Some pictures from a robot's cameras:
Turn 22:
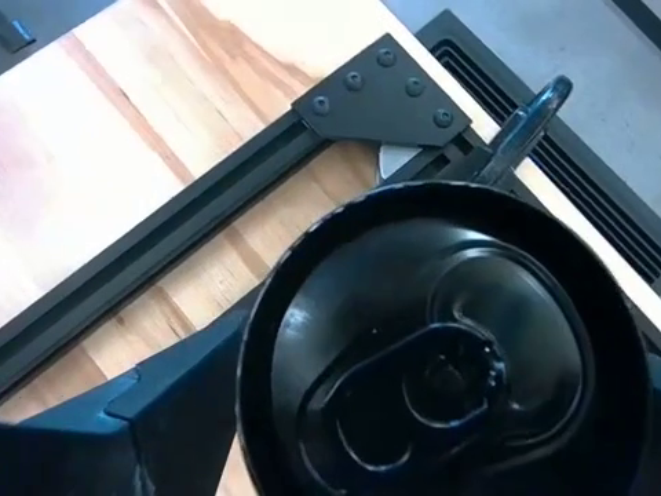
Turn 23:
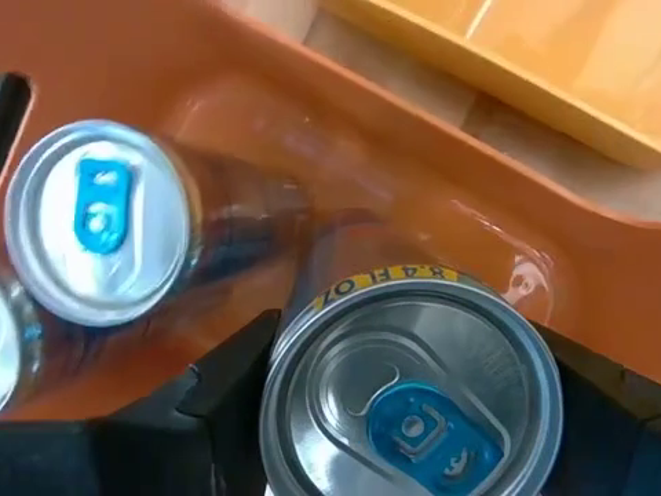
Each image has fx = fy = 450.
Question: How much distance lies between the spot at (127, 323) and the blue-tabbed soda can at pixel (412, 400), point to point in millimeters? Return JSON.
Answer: {"value_mm": 82}

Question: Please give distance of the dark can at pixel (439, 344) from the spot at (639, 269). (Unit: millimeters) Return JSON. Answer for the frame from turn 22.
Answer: {"value_mm": 586}

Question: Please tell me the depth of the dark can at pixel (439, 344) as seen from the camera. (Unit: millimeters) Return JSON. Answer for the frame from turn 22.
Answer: {"value_mm": 73}

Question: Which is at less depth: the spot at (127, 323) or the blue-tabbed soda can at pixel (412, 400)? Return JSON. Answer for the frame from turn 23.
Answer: {"value": "blue-tabbed soda can at pixel (412, 400)"}

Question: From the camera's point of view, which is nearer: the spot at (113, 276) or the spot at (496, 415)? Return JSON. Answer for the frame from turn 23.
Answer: {"value": "spot at (496, 415)"}

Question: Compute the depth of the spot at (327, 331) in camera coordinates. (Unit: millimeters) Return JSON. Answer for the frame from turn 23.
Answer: {"value_mm": 78}

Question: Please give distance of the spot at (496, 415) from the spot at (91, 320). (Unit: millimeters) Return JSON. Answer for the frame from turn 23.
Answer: {"value_mm": 102}

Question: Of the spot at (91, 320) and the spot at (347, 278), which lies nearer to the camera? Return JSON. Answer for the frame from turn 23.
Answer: {"value": "spot at (347, 278)"}

